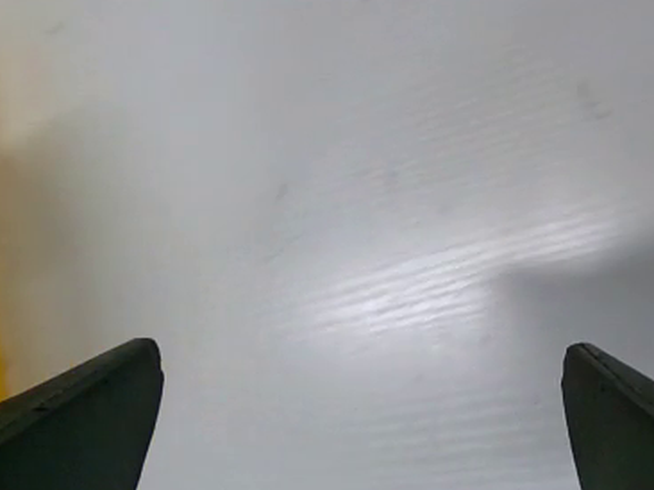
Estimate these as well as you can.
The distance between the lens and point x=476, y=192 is 22.6 centimeters.
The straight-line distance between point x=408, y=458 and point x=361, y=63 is 13.9 centimeters.
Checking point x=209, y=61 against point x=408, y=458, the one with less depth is point x=408, y=458.
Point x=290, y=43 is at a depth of 26.5 centimeters.
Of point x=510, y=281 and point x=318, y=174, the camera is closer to point x=510, y=281.
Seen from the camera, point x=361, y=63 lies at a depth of 24.8 centimeters.
